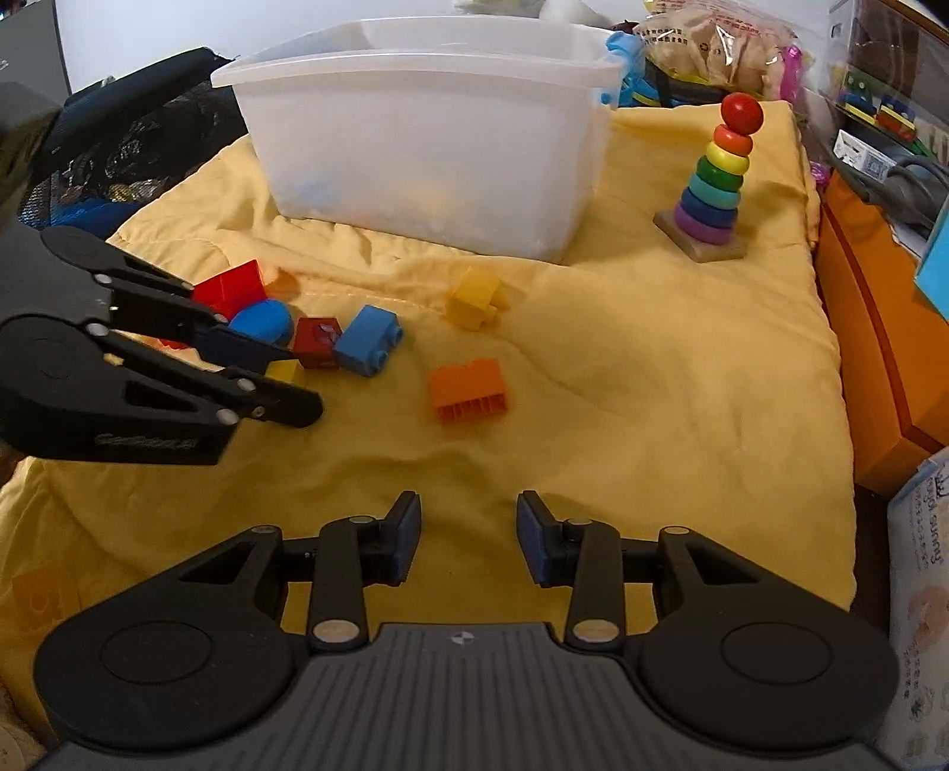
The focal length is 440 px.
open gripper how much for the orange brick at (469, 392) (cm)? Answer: 3.2
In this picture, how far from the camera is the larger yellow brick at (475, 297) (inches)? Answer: 8.6
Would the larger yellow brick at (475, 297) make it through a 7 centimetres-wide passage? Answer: yes
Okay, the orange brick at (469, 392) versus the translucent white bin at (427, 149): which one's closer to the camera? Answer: orange brick
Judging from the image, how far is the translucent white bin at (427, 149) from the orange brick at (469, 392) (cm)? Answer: 14.2
